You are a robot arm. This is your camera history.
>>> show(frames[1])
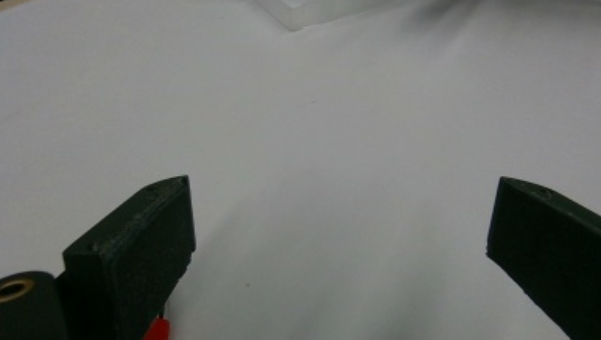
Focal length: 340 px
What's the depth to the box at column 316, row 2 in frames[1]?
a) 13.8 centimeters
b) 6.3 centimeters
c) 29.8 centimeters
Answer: c) 29.8 centimeters
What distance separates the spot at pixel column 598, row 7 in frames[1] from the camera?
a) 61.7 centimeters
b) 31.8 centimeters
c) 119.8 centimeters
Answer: b) 31.8 centimeters
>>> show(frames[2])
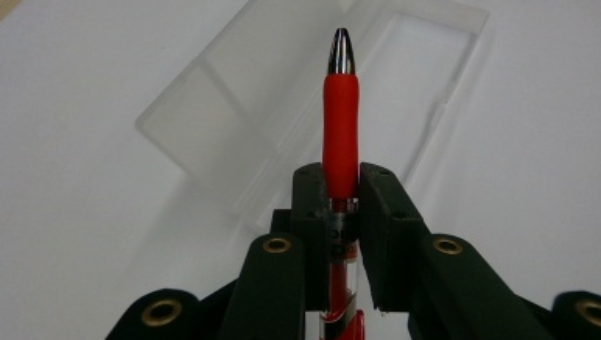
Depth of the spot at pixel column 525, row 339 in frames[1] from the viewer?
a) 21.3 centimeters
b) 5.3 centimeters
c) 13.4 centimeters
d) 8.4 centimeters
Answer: c) 13.4 centimeters
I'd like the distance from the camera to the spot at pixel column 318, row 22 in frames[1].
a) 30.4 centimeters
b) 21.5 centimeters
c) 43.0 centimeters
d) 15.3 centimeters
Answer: a) 30.4 centimeters
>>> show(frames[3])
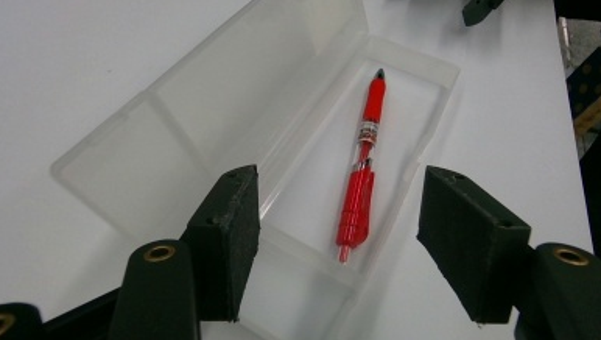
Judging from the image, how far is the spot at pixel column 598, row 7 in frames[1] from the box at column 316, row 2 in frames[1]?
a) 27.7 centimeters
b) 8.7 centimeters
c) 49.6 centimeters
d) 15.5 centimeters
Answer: a) 27.7 centimeters
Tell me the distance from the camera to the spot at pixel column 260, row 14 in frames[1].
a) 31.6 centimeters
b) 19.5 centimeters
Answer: a) 31.6 centimeters
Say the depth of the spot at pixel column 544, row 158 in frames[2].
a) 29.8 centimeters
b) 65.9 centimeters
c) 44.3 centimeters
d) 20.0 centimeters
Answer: d) 20.0 centimeters
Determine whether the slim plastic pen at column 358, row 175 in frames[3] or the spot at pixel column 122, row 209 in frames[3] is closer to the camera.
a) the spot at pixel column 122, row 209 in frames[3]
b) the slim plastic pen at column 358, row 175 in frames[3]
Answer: a) the spot at pixel column 122, row 209 in frames[3]
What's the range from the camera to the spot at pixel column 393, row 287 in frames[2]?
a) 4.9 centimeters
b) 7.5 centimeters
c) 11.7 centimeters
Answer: b) 7.5 centimeters
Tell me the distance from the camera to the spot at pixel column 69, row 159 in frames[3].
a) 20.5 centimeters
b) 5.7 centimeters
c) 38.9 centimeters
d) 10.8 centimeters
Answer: d) 10.8 centimeters
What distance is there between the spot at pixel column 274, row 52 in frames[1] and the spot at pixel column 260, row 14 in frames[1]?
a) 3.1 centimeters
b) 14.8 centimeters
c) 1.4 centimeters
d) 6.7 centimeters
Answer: d) 6.7 centimeters
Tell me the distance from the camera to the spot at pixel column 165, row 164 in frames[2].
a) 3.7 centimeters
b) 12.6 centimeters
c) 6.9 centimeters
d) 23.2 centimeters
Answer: d) 23.2 centimeters
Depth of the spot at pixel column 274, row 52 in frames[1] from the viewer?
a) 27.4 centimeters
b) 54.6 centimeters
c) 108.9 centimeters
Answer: a) 27.4 centimeters
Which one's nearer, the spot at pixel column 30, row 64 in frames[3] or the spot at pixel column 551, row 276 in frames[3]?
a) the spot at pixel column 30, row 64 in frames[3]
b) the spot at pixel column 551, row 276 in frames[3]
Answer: b) the spot at pixel column 551, row 276 in frames[3]
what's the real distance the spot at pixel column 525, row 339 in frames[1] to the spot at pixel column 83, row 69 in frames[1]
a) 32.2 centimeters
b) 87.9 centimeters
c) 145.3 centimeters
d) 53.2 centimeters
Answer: a) 32.2 centimeters
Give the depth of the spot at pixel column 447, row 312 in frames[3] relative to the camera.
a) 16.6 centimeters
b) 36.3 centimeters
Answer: a) 16.6 centimeters
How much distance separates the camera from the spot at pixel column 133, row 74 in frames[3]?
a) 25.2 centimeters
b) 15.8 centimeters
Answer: a) 25.2 centimeters
